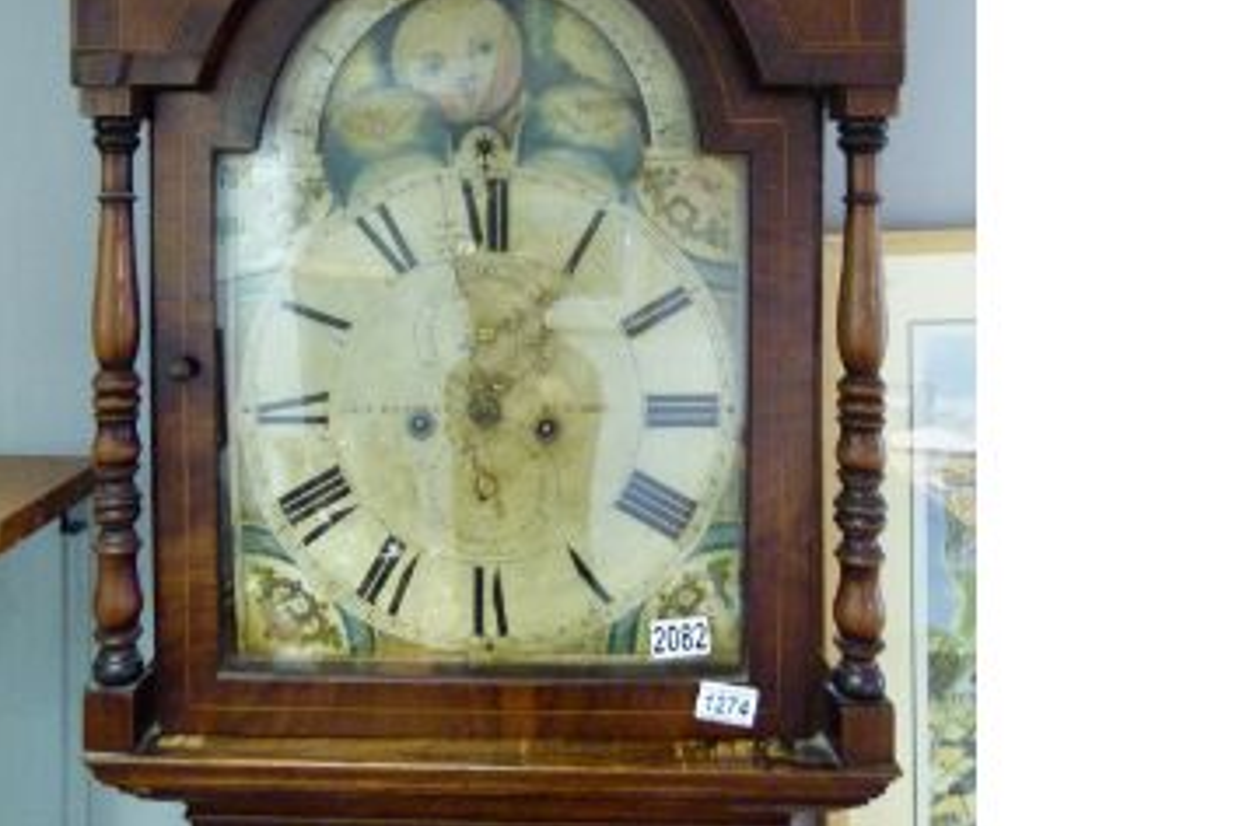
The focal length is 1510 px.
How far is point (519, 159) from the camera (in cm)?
101.7
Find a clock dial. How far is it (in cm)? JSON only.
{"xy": [481, 327], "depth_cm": 101.4}
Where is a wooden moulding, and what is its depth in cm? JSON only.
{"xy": [488, 785], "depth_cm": 96.1}
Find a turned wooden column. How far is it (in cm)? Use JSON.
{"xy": [862, 418], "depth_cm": 97.5}
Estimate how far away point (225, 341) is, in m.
1.019
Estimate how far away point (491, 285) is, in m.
1.015
